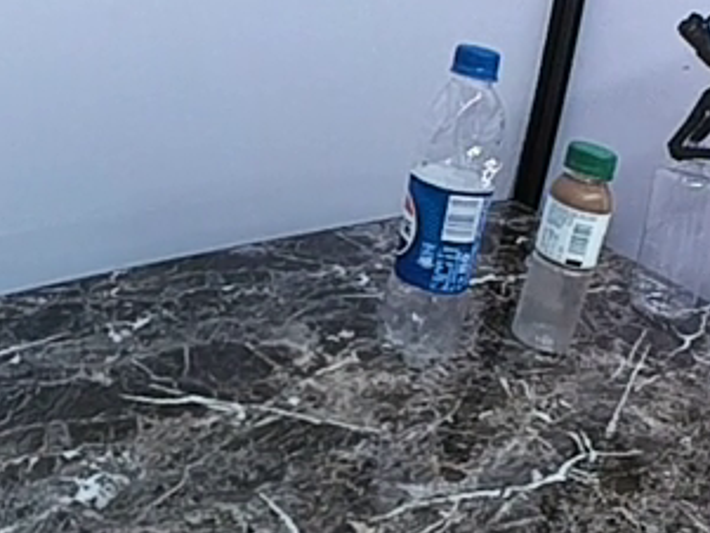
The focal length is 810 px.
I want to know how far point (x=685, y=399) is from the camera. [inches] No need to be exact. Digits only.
25
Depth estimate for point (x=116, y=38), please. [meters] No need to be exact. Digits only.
0.62
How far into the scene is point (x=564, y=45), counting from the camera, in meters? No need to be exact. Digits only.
1.01
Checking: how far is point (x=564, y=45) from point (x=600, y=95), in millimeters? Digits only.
77
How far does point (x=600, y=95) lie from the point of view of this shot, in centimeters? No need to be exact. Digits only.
101
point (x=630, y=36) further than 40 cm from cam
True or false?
true
